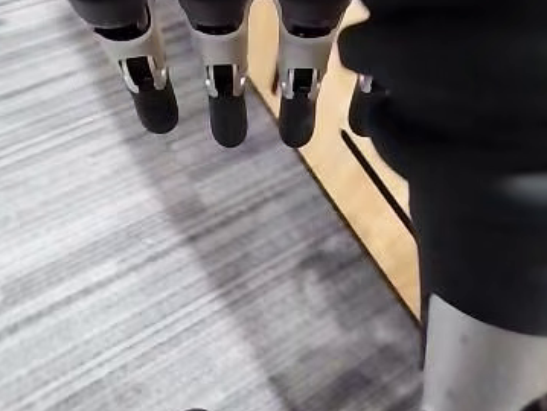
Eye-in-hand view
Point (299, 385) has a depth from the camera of 64.8 cm.
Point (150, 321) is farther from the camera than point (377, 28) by 57.3 cm.
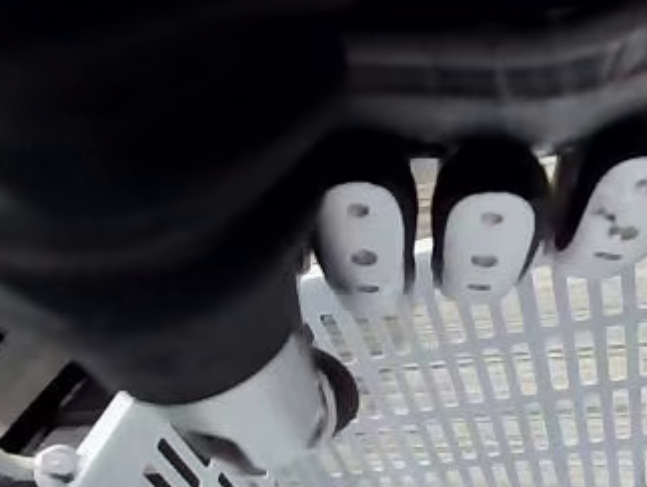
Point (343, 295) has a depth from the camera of 9.3 cm.
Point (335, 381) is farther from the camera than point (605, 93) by 3.8 cm.
